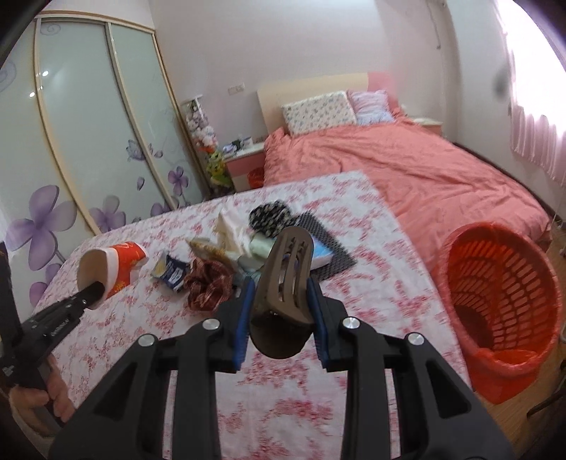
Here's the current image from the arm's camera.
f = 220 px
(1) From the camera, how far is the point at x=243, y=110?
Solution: 205.0 centimeters
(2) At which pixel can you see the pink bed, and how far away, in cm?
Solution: x=406, y=170, 100.1 centimeters
